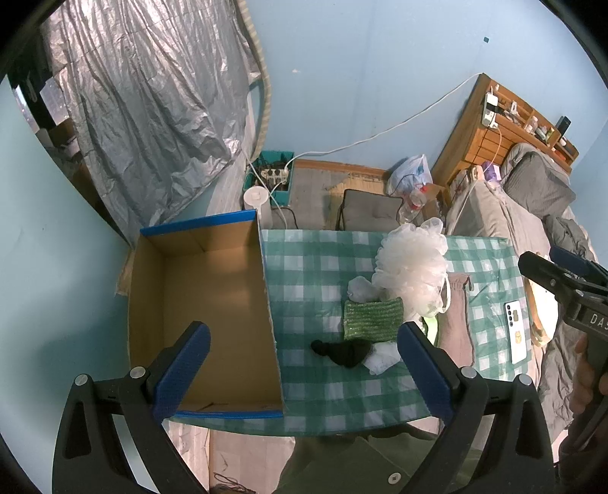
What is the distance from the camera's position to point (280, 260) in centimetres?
44.9

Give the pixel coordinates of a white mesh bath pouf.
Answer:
(412, 262)

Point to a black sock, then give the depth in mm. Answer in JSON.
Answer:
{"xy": [342, 351], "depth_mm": 345}

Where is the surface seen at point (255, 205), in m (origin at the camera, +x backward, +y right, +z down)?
(-1.050, -0.215, -0.236)

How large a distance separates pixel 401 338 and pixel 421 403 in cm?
37.5

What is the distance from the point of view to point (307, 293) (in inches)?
16.65

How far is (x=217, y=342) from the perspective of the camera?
1.227 ft

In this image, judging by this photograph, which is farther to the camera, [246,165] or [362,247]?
[246,165]

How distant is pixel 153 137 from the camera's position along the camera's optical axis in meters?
0.368

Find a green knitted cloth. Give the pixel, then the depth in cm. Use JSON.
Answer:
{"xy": [372, 319], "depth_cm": 36.9}

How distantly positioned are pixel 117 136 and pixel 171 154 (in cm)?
17.0

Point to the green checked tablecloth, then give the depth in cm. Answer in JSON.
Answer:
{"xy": [315, 266], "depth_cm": 44.6}

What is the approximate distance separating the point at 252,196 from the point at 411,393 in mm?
1012

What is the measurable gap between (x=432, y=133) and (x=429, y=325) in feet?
4.132

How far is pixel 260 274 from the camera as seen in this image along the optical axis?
1.420ft

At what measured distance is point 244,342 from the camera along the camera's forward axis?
377 mm

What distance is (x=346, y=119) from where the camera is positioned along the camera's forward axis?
1.126m

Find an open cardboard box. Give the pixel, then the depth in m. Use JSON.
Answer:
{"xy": [205, 304], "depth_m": 0.404}

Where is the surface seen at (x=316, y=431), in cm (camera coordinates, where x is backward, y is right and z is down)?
(-31.4, 2.5, 29.8)

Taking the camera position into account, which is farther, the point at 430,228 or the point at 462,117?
the point at 462,117

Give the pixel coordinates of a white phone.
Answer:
(516, 334)

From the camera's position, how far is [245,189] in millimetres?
1260

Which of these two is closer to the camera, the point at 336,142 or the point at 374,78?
the point at 374,78
